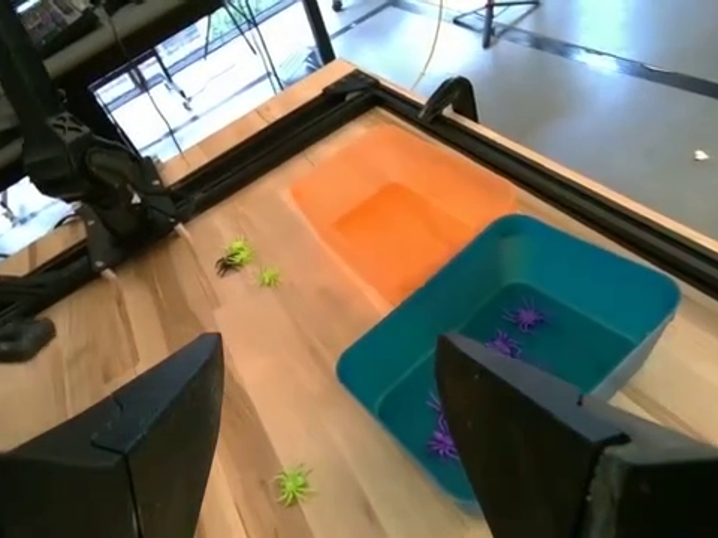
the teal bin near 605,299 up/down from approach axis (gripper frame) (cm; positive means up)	-8.2
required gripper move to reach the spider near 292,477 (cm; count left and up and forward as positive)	(1.0, -21.5, 18.5)
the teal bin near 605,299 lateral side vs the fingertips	right
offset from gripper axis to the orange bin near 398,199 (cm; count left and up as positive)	(-10.3, -5.6)
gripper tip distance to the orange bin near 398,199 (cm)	42.7
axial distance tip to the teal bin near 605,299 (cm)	20.9
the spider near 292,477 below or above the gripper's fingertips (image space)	below
